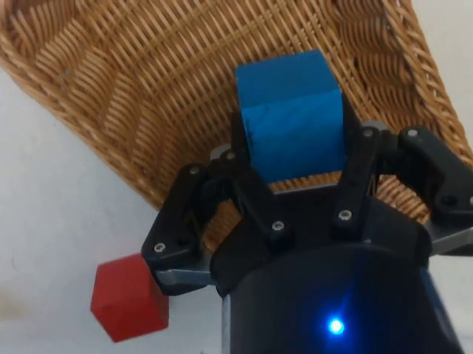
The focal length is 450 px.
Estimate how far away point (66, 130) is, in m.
0.322
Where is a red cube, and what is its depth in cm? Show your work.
Location: (130, 307)
Edges: (116, 259), (138, 336)
Size in the image = sqrt((138 - 116)^2 + (336 - 259)^2) = 80 px
Real size ≈ 6.8 cm
Depth = focal length * real size / size in the image = 450 * 6.8 / 80 = 38.2 cm
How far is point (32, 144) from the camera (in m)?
0.325
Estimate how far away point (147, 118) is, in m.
0.295
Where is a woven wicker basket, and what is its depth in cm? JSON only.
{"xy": [135, 73], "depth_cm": 29.0}
